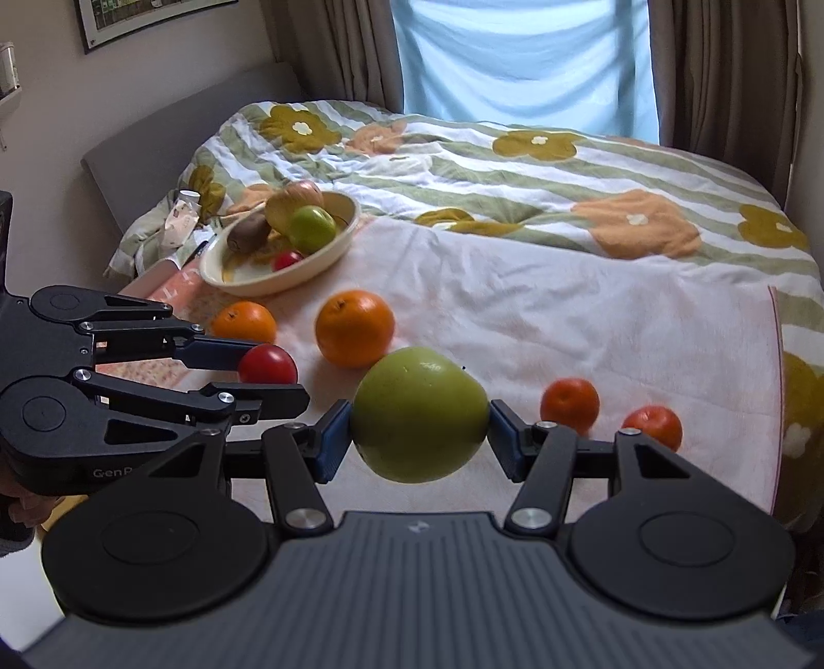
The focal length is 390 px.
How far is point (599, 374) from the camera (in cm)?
24.1
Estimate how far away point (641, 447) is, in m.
0.077
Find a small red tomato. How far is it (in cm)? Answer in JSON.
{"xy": [267, 363], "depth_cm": 17.9}
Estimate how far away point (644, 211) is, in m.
0.696
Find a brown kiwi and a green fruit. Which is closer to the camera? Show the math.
Brown kiwi: pixel (250, 233), depth ≈ 42.7 cm
Green fruit: pixel (418, 421), depth ≈ 11.7 cm
Comparison: 11.7 < 42.7
Closer to the camera: green fruit
